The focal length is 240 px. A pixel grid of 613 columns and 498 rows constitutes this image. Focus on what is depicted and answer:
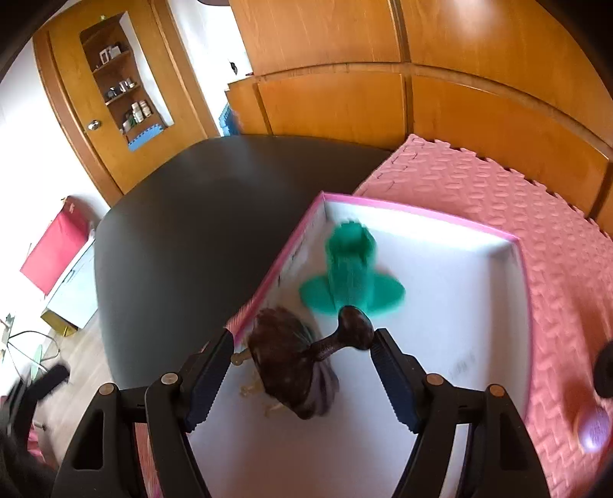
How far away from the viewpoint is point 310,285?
0.175 meters

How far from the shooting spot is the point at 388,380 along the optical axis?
0.083 m

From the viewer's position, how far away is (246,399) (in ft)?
0.449

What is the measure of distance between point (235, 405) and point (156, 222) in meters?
0.390

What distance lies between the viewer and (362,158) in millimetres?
352

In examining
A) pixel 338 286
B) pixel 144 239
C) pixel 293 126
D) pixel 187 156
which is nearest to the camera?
pixel 338 286

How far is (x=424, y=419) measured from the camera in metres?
0.056

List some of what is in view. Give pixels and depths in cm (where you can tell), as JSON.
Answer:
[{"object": "dark brown massager", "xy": [291, 368], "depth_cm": 10.0}, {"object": "green stand", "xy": [351, 268], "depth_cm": 12.2}, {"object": "pink foam mat", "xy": [498, 184]}]

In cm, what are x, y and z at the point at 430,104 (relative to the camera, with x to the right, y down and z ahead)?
(20.5, -26.0, 26.5)

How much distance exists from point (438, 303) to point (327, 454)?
0.416ft

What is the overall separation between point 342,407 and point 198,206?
372mm

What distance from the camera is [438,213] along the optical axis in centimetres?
16.7

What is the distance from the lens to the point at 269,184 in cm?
35.3

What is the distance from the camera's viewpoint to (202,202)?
380 millimetres

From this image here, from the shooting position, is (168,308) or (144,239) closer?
(168,308)

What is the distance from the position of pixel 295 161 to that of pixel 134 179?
5.030ft

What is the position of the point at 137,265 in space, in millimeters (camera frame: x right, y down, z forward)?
(-263, -3, 314)

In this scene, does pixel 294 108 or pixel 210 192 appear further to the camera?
pixel 294 108
